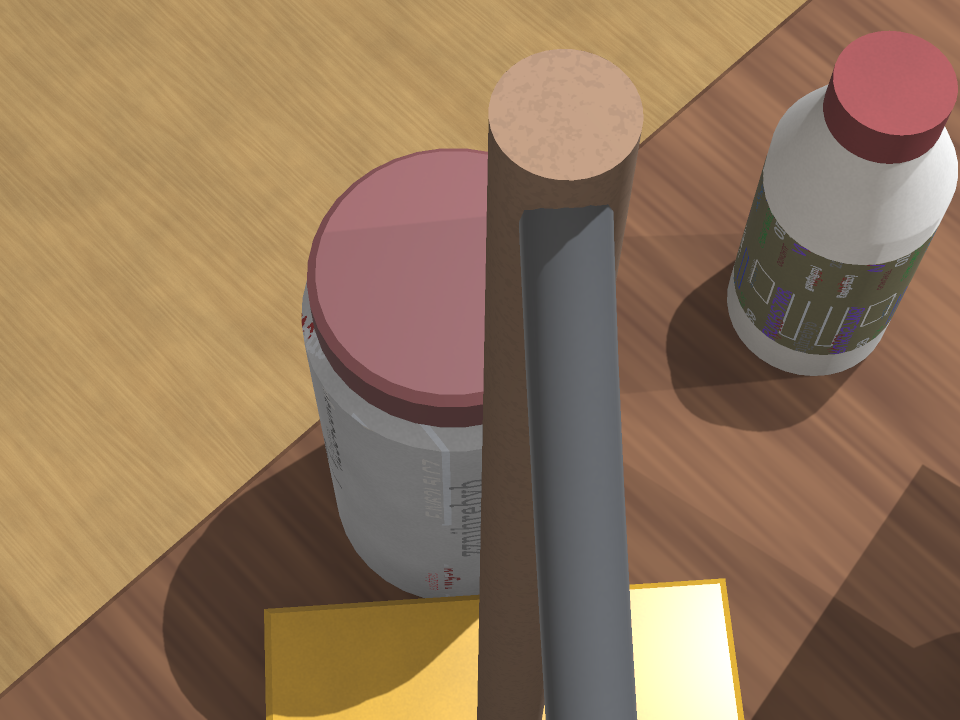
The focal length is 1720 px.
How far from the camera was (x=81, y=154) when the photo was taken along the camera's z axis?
54.61 inches

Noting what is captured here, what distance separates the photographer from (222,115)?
4.605ft

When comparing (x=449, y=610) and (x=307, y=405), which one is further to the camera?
(x=307, y=405)

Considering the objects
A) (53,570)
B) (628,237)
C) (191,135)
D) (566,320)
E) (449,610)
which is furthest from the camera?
(191,135)

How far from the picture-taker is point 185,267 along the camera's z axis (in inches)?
52.94

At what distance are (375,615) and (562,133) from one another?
11.93 inches

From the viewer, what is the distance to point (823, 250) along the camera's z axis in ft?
1.459

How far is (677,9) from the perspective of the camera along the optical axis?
57.10 inches

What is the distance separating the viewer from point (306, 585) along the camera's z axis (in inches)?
19.00

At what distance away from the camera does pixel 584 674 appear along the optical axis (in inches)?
7.38

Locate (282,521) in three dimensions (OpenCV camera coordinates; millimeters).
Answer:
(-56, 46, 490)

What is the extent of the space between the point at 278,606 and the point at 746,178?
19.7 cm

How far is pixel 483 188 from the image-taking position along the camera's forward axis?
0.377m

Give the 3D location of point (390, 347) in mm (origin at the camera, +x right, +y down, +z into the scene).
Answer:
(-19, -3, 361)

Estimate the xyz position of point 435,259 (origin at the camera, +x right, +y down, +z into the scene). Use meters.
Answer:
(-0.010, -0.022, 0.370)

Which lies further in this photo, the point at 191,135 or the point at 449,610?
the point at 191,135

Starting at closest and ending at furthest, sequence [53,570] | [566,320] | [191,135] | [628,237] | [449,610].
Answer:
[566,320], [449,610], [628,237], [53,570], [191,135]

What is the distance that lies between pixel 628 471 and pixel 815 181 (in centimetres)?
10.9

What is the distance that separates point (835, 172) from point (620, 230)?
9.75 inches

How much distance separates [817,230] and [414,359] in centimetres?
13.2

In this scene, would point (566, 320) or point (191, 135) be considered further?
point (191, 135)

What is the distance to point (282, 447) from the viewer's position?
128.2 centimetres

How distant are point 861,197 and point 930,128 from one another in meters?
0.027
